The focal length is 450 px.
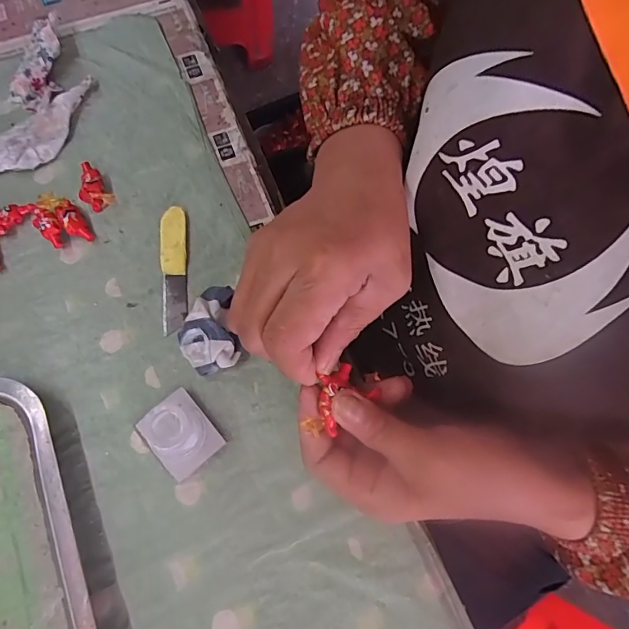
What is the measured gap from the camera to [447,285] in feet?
0.93

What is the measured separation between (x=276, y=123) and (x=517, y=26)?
1.11 m

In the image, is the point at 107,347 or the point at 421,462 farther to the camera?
the point at 107,347

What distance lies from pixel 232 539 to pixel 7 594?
5.57 inches

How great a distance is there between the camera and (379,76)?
0.28 metres

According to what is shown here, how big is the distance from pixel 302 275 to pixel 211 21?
1237 millimetres

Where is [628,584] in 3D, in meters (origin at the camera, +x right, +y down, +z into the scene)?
(0.168, 0.147, 0.261)

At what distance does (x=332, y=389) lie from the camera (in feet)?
0.87

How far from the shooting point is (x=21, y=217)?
0.34 metres

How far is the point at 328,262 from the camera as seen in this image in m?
0.22

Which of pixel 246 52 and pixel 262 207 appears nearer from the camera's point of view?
pixel 262 207

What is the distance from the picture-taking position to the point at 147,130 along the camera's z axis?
38.3 cm

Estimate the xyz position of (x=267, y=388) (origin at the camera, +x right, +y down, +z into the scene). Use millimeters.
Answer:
(-35, 53, 316)

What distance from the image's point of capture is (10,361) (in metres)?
0.30

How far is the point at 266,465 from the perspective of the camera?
0.30 meters

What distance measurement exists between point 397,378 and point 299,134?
1078 millimetres

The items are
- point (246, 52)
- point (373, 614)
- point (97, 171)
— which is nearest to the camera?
point (373, 614)

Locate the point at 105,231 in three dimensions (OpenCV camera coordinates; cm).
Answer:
(-17.1, -6.7, 34.8)

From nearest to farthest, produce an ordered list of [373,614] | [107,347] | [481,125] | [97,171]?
[481,125], [373,614], [107,347], [97,171]

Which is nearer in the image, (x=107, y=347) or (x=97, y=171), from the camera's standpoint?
(x=107, y=347)

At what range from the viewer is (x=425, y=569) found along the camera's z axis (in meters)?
0.29

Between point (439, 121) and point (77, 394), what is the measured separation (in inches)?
11.34

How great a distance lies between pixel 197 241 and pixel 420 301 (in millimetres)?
178
